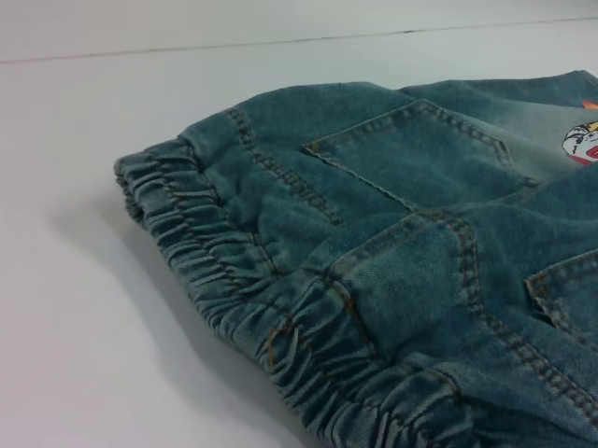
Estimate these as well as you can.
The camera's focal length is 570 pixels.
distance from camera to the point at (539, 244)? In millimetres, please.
302 mm
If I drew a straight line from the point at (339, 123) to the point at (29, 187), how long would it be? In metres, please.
0.205 m
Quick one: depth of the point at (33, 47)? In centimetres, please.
46.2 cm
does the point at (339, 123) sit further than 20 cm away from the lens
yes
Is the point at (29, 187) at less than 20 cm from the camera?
no
